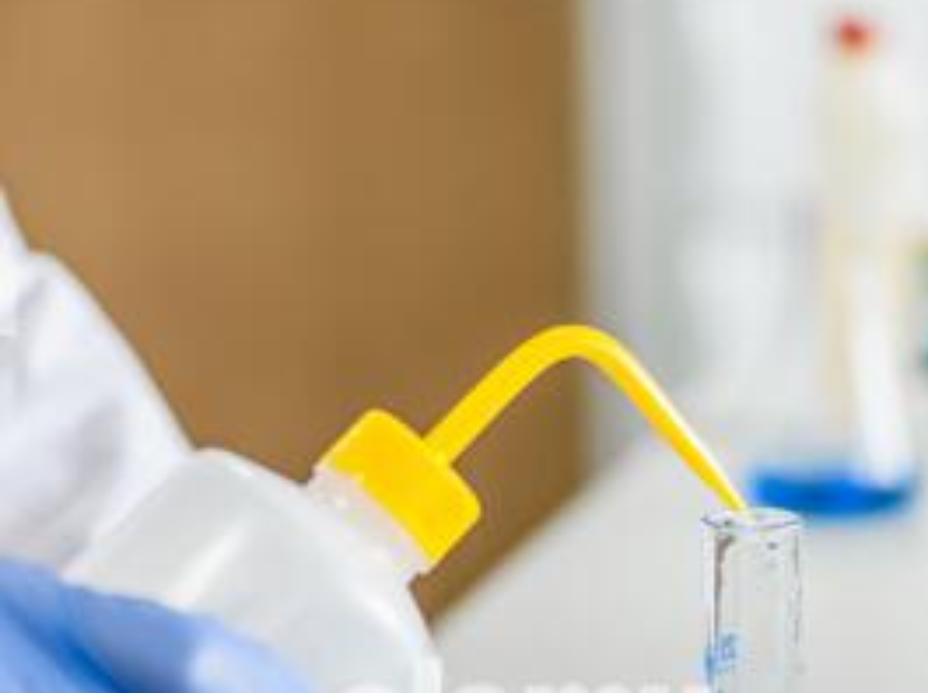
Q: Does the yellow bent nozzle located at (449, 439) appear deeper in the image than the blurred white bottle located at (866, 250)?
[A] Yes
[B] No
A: B
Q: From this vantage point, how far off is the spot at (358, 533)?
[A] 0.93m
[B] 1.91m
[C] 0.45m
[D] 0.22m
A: A
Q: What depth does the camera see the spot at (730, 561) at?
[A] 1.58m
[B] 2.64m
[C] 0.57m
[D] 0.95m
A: D
